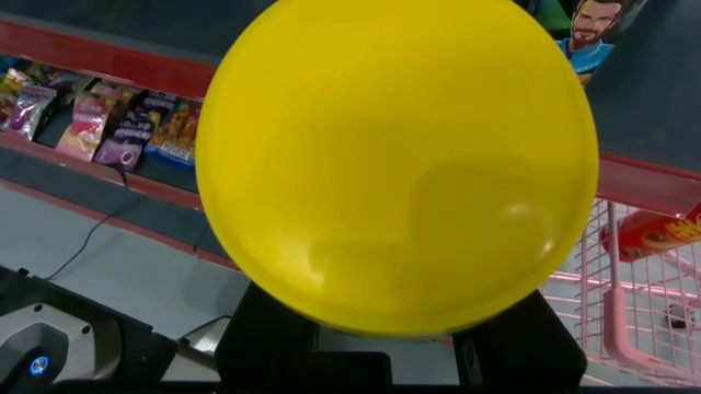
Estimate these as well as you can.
The red can is how far from the camera, in cm? Digits only. Answer null if you can't see it.
47.7
What's the distance from my viewpoint to the spot at column 106, row 30, in cm? Digits only.
39.8
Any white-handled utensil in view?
No
